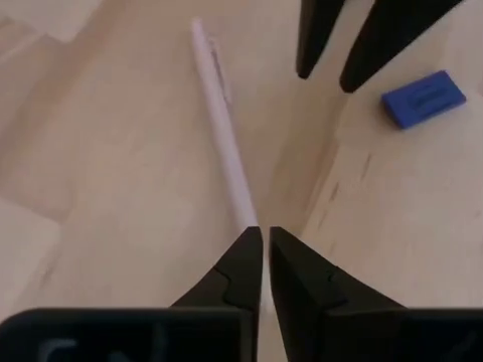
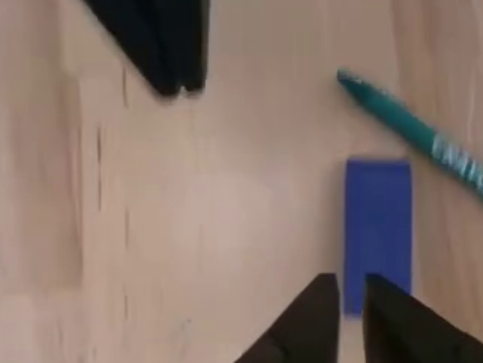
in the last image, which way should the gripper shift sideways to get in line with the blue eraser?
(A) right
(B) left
(A) right
